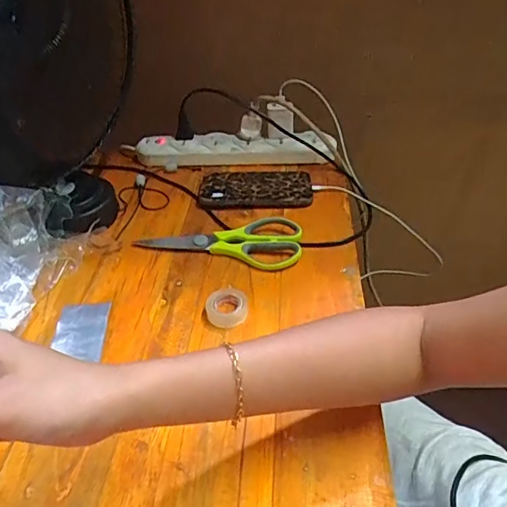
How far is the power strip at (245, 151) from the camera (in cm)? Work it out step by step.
Edge pixels: (135, 151), (327, 147)
Physical size parallel to the image plane ≈ 28.7 cm
Apparent size = √((327 - 135)² + (151 - 147)²) = 192 px
Focal length ≈ 460 px
Depth = focal length · physical size / apparent size = 460 · 28.7 / 192 = 68.8 cm
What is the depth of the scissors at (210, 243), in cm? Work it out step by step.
Edge pixels: (133, 243), (299, 243)
Physical size parallel to the image plane ≈ 20.0 cm
Apparent size = 299 - 133 = 166 px
Depth = focal length · physical size / apparent size = 460 · 20.0 / 166 = 55.4 cm
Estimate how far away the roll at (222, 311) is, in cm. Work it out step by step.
Edge pixels: (204, 308), (247, 308)
Physical size parallel to the image plane ≈ 4.5 cm
Apparent size = 247 - 204 = 43 px
Depth = focal length · physical size / apparent size = 460 · 4.5 / 43 = 48.1 cm
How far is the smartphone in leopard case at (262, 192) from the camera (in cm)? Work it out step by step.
Edge pixels: (197, 192), (313, 191)
Physical size parallel to the image plane ≈ 16.0 cm
Apparent size = √((313 - 197)² + (192 - 191)²) = 116 px
Depth = focal length · physical size / apparent size = 460 · 16.0 / 116 = 63.4 cm
